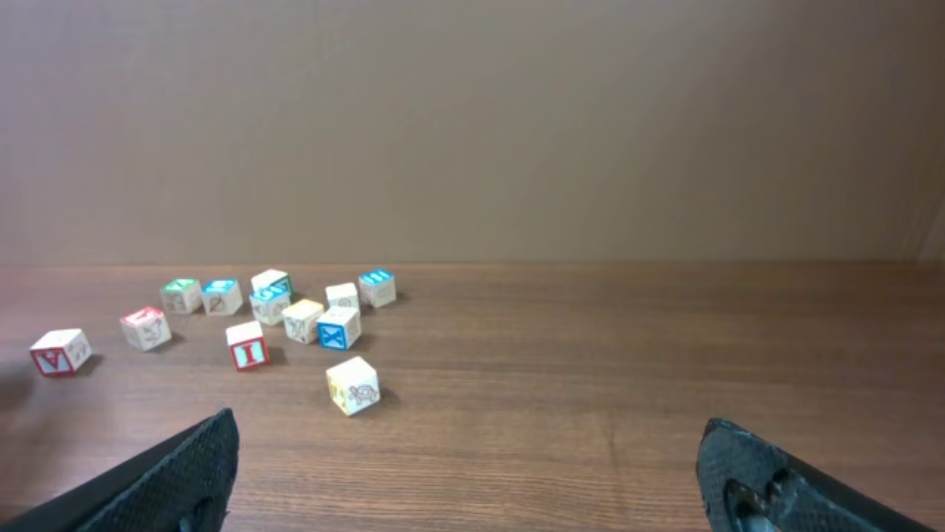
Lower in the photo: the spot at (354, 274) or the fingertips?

In the photo, the fingertips appear lower than the spot at (354, 274).

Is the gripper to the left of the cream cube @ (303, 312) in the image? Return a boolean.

False

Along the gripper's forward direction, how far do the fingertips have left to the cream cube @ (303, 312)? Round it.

For the fingertips to be even with the cream cube @ (303, 312), the arm must advance 0.34 m.

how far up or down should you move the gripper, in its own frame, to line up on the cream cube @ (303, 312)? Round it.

The TCP, moving up or down in the end effector's frame to center on the cream cube @ (303, 312), needs to go 0.17 m down.

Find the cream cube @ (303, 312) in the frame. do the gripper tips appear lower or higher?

In the frame, the gripper tips appear lower than the cream cube @ (303, 312).

